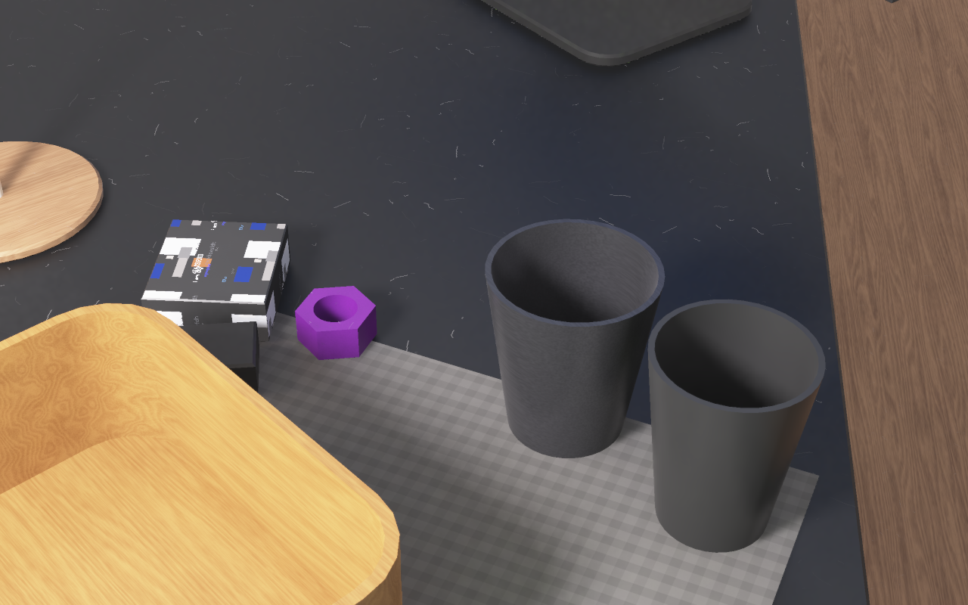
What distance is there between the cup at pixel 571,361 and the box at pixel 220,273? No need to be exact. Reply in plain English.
roughly 23 centimetres
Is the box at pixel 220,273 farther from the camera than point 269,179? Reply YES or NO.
NO
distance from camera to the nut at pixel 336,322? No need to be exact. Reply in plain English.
The depth is 77 centimetres.
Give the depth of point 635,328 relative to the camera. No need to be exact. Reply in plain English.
Somewhere near 67 centimetres.
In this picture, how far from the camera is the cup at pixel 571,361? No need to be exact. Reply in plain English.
Close to 67 centimetres.
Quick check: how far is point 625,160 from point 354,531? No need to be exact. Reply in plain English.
I get 42 centimetres.
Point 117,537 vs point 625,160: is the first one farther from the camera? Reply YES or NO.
NO
